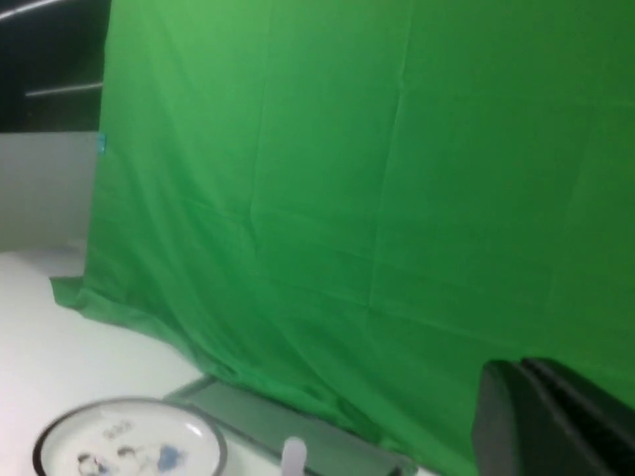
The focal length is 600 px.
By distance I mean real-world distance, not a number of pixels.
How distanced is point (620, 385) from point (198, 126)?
58.4 cm

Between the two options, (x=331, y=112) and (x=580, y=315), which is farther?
(x=331, y=112)

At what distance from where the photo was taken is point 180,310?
84.8 cm

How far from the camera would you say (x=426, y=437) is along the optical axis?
688 millimetres

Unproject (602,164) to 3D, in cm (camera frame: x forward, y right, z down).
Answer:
(58.1, 27.1, -7.0)

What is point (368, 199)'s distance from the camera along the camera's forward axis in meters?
0.698

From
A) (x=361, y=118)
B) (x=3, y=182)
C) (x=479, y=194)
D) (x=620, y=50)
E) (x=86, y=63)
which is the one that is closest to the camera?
(x=620, y=50)

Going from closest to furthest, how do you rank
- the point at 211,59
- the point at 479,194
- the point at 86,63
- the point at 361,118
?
the point at 479,194 < the point at 361,118 < the point at 211,59 < the point at 86,63

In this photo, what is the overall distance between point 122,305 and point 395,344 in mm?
436

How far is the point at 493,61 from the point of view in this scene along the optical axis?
0.621 m

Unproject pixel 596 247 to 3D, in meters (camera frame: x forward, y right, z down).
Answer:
(0.589, 0.269, 0.009)

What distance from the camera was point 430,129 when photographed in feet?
2.156

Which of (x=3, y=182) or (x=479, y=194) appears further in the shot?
(x=3, y=182)

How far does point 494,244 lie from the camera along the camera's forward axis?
635 mm

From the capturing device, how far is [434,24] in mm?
646

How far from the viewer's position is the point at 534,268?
2.026ft

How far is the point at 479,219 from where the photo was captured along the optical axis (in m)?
0.639

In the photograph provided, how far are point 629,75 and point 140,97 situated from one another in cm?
62.2

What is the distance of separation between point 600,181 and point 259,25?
1.427ft

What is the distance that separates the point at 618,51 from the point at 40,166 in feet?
4.887

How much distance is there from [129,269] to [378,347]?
41.7 centimetres

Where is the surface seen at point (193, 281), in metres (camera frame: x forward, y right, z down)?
(0.836, -0.174, 0.062)

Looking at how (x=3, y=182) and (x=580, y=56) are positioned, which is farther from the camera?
(x=3, y=182)
